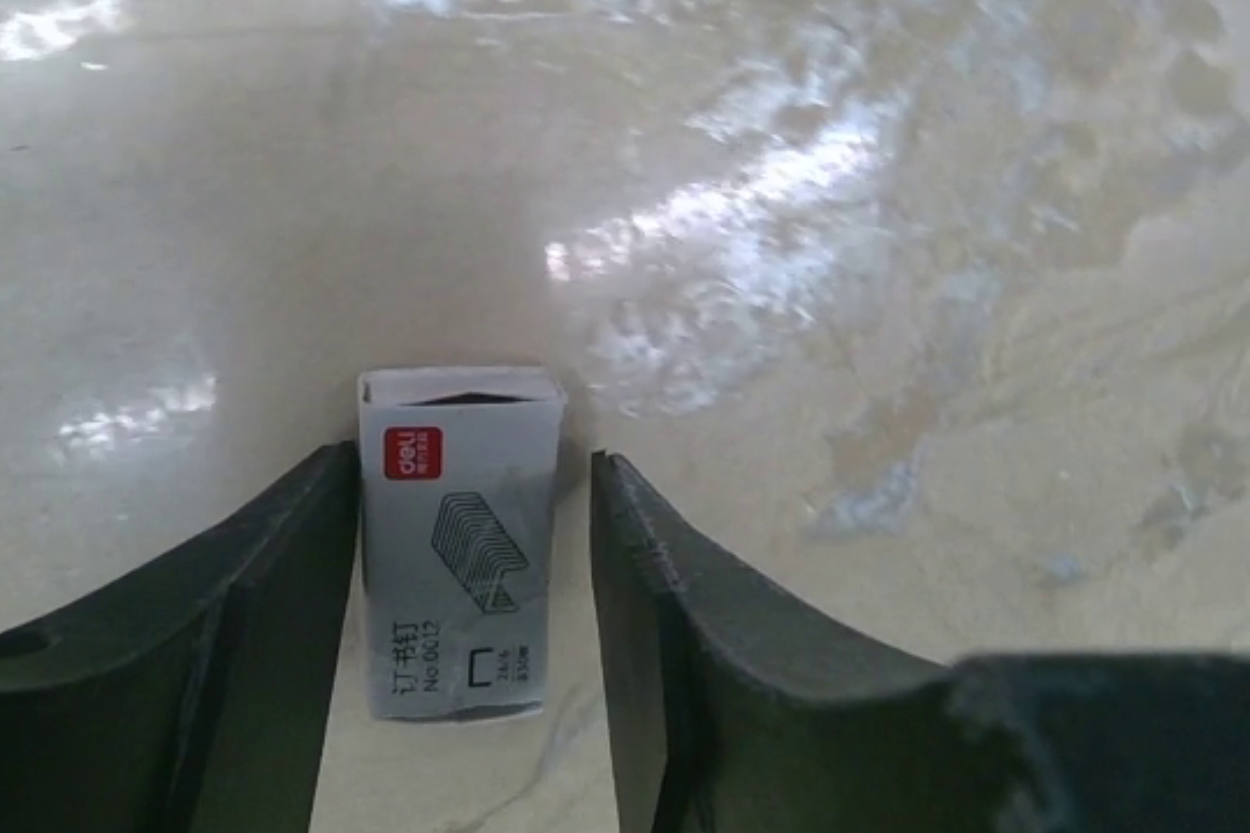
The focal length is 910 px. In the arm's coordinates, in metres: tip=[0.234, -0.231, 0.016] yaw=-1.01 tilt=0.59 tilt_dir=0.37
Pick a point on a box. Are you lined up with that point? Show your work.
Box: at (458, 444)
Where the gripper would land: (472, 467)
Error right in the image ~ -0.003 m
Error up in the image ~ 0.008 m
Image right, in the arm's axes = (cos(yaw), sin(yaw)) = (cos(-1.01), sin(-1.01)) = (0.532, -0.847)
Image up, in the arm's axes = (-sin(yaw), cos(yaw)) = (0.847, 0.532)
Move = error right * image right + error up * image up = -0.003 * (0.532, -0.847) + 0.008 * (0.847, 0.532) = (0.005, 0.007) m
Target = tip + move = (0.234, -0.231) + (0.005, 0.007) = (0.239, -0.224) m
Length of the move = sqrt(0.005**2 + 0.007**2) = 0.009 m
Lined up (within 0.02 m)? 0.009 < 0.02, so yes
